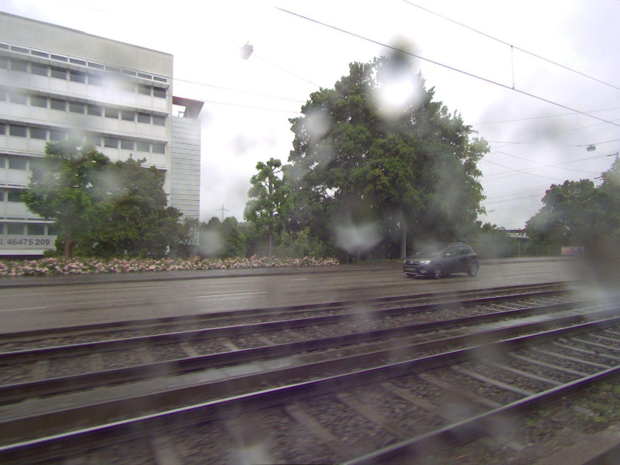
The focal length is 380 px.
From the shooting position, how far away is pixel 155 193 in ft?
106

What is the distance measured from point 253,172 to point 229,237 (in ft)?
164

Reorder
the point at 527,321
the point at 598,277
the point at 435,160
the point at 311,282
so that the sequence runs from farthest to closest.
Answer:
the point at 435,160, the point at 598,277, the point at 311,282, the point at 527,321

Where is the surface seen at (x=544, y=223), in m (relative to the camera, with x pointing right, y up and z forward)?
(37.50, 1.40, 62.32)

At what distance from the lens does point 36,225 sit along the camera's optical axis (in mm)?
41249

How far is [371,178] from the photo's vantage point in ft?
83.7

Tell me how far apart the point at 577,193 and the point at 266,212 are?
5413cm

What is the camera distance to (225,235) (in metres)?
73.2

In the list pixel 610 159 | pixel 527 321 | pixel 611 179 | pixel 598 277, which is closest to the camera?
pixel 527 321

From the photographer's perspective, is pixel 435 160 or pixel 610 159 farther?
pixel 610 159

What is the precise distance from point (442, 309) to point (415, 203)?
60.4 ft

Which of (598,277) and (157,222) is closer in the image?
(598,277)

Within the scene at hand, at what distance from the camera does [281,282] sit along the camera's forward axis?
14283mm

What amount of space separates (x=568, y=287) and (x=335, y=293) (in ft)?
28.3

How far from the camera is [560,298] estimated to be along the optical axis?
10.6m

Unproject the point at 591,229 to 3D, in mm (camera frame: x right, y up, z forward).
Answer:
(40568, 349, 56257)

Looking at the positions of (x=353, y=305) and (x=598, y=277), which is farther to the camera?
(x=598, y=277)

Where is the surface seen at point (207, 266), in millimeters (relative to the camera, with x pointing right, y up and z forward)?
(-5725, -1827, 21090)

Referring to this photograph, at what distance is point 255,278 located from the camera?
1577 centimetres

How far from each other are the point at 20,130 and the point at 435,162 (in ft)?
140

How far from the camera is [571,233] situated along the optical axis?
55.9 meters

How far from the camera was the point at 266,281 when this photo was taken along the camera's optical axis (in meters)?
14.3

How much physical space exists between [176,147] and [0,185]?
28.9 meters
